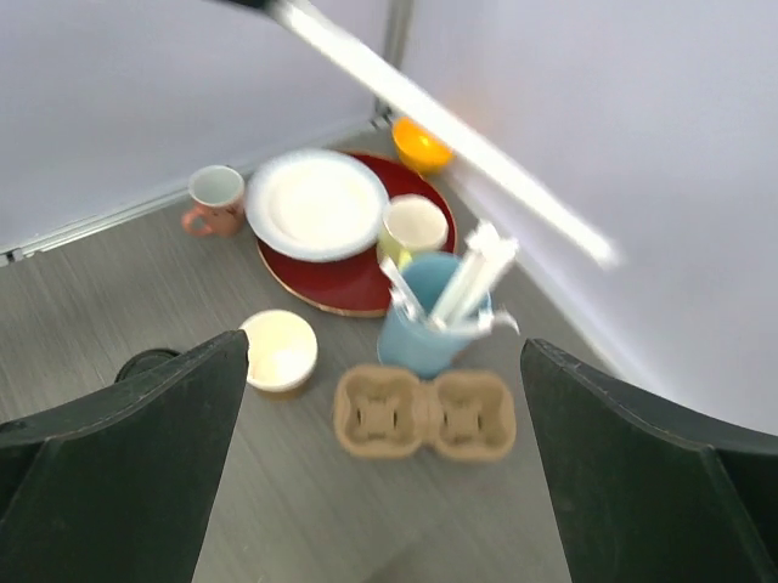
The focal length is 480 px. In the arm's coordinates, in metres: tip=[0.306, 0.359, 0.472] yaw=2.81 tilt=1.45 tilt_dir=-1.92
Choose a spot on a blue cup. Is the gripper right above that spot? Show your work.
Blue cup: pixel (415, 346)
Spot straight below the gripper: (318, 526)
Gap right in the picture ≈ 0.087 m
Gap up in the picture ≈ 0.173 m
Picture right, in the arm's axes = (cos(yaw), sin(yaw)) = (cos(2.81), sin(2.81)) = (-0.946, 0.326)
Picture up, in the arm's axes = (-sin(yaw), cos(yaw)) = (-0.326, -0.946)
Move = gap right × picture right + gap up × picture up = 0.087 × (-0.946, 0.326) + 0.173 × (-0.326, -0.946) = (-0.139, -0.135) m
Target = tip + move = (0.306, 0.359) + (-0.139, -0.135) = (0.167, 0.224) m
Distance to move = √((-0.139)² + (-0.135)²) = 0.194 m
Lined up (within 0.02 m)? 0.194 ≥ 0.02, so no
